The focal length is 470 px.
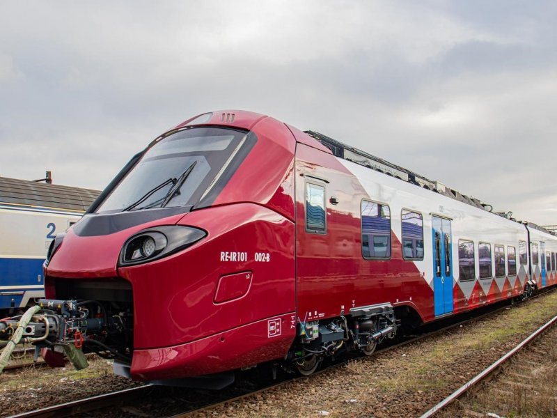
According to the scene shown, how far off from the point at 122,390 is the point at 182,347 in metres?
1.97

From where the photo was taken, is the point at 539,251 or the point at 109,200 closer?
the point at 109,200

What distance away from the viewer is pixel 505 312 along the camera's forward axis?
14.6m

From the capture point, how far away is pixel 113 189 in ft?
18.3

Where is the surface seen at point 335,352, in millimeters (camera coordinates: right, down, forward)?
(802, 2033, 6699)

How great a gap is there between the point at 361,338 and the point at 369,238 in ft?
4.85

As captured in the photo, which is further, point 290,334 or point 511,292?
point 511,292

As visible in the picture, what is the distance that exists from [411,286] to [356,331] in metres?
1.84

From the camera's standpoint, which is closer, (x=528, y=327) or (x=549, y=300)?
(x=528, y=327)

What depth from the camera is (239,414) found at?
474cm

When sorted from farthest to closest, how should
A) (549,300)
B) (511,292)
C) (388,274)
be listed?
(549,300), (511,292), (388,274)

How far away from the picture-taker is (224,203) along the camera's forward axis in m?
4.56

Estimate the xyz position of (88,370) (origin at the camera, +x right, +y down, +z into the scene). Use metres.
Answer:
(-2.70, 2.30, 6.72)

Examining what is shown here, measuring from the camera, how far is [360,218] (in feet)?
22.0

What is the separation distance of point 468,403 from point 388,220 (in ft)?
9.79

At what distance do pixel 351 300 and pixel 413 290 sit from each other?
2.24m

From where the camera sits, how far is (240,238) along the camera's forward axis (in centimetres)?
454

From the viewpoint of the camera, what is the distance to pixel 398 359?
24.6ft

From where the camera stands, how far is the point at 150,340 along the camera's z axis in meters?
4.02

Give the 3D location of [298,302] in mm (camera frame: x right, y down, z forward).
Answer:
(223, 1051, 5316)

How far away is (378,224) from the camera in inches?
284

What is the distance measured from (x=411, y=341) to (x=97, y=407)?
6087 mm

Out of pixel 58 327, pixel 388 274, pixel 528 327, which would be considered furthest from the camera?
pixel 528 327
